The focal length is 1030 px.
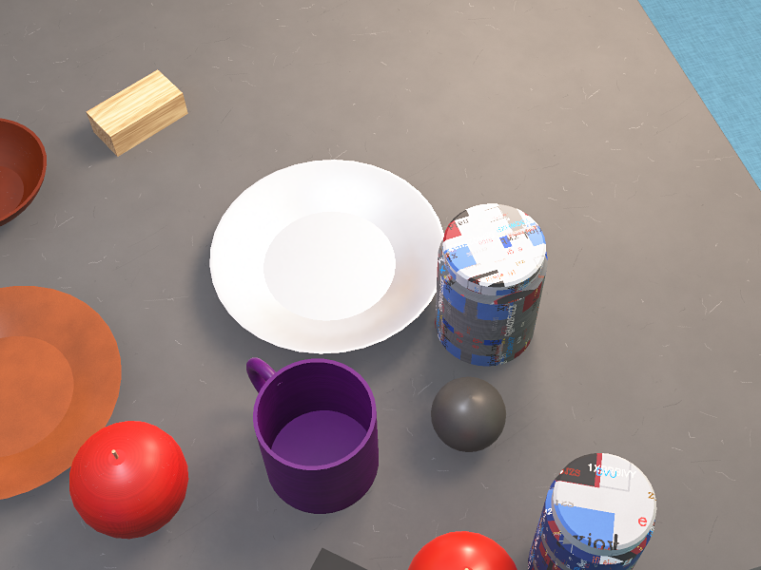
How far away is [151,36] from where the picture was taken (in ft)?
3.45

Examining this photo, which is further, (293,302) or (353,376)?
(293,302)

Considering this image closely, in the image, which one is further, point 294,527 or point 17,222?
point 17,222

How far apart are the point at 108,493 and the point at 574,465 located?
0.31 metres

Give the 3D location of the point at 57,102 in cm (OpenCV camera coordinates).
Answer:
(-31.4, -17.8, 100.4)

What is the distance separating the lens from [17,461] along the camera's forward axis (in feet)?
2.59

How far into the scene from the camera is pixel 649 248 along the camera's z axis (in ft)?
2.94

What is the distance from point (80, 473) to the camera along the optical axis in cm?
71.6

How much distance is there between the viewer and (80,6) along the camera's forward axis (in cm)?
107.8

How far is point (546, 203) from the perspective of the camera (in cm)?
92.4

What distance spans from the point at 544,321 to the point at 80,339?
1.254 feet

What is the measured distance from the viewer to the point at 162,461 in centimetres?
72.1

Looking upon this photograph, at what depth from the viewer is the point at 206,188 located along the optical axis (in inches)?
37.04

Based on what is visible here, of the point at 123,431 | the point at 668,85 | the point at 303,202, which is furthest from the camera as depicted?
the point at 668,85

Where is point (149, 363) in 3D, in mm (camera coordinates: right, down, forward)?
(-188, 64, 842)

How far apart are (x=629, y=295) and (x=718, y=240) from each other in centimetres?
10.2

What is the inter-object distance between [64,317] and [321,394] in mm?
233

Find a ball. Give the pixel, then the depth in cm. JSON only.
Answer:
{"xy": [468, 414], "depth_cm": 75.2}
